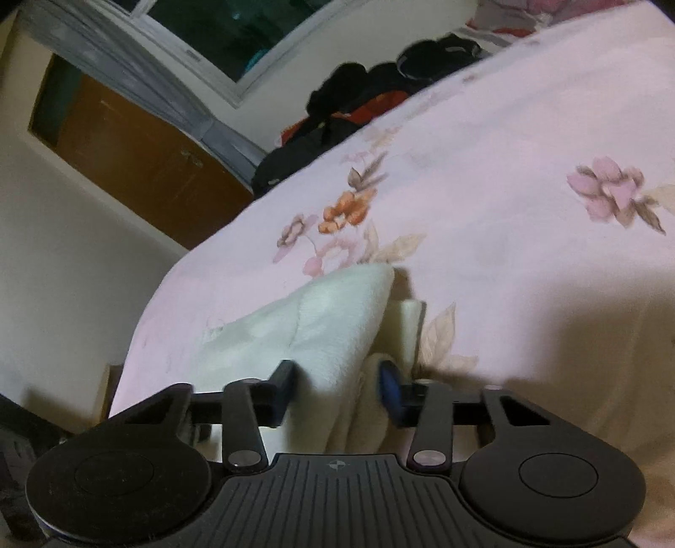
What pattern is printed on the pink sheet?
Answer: Flowers and leaves
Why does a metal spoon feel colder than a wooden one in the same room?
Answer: Metal conducts heat away from your hand faster than wood does.
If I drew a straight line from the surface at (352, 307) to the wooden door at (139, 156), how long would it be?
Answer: Approx. 2.198 m
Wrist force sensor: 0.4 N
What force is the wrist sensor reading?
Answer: 0.4 N
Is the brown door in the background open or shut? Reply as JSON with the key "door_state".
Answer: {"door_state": "shut"}
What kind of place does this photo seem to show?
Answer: It looks like a bedroom, seen from just above a bed.
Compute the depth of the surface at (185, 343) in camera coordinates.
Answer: Approx. 0.350 m
